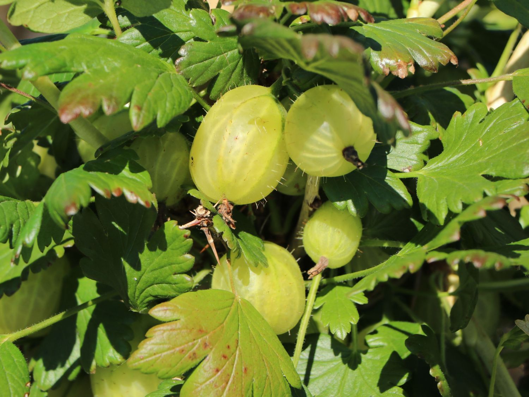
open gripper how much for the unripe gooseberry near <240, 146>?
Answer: 0.017 m.
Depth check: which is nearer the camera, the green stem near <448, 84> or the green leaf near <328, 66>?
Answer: The green leaf.
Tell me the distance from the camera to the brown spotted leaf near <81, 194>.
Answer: 0.120 m.
